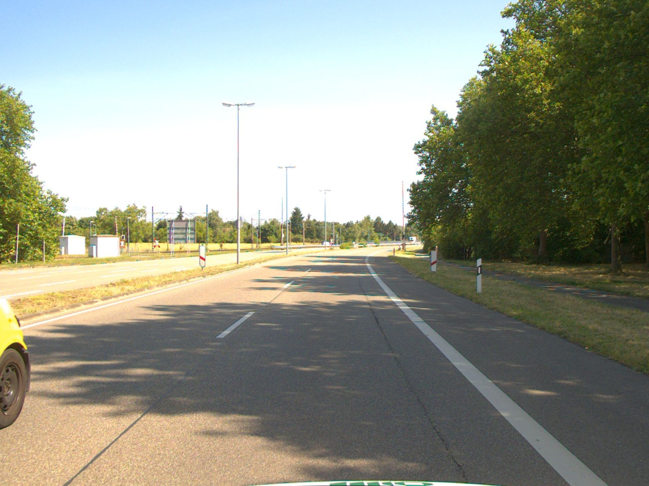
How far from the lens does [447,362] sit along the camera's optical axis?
8.54 metres

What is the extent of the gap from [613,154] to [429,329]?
12.2 meters

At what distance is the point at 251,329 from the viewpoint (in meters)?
11.7

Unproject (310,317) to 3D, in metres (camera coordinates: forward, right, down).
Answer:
(13.71, -0.30, 1.49)

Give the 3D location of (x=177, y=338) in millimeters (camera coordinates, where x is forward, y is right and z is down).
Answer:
(10740, -2397, 1476)

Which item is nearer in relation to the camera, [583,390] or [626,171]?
[583,390]

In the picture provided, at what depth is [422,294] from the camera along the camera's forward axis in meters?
20.1

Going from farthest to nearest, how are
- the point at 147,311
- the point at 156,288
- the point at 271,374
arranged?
1. the point at 156,288
2. the point at 147,311
3. the point at 271,374

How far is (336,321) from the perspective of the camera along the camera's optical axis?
1302cm

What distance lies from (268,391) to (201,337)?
161 inches

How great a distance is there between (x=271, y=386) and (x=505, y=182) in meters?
30.5

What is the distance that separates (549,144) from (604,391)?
86.5 ft

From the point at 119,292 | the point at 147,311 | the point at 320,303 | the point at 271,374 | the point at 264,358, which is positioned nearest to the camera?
the point at 271,374

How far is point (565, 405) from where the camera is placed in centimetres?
629

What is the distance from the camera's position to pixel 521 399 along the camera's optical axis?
6.53 m

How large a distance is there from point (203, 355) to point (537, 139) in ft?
102

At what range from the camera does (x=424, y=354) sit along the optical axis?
9143mm

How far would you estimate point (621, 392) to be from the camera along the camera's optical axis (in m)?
6.87

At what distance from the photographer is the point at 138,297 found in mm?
18777

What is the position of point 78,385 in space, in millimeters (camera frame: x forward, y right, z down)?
(7211, -2674, 1476)

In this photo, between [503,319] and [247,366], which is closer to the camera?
[247,366]

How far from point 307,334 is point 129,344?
114 inches

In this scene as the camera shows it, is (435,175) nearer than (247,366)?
No
